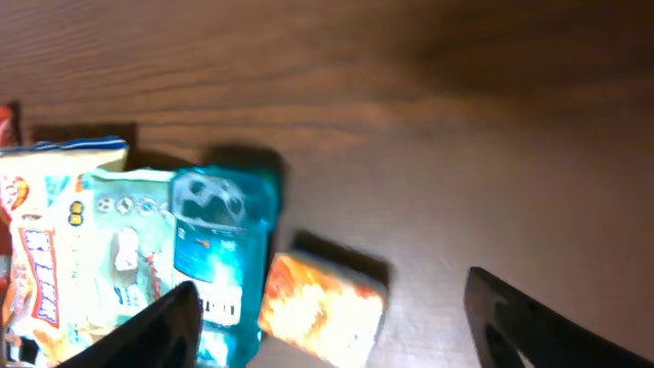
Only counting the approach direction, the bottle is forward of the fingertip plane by 0.090 metres.
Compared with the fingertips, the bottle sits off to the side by 0.063 metres left.
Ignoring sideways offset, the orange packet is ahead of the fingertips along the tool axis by 0.072 metres.
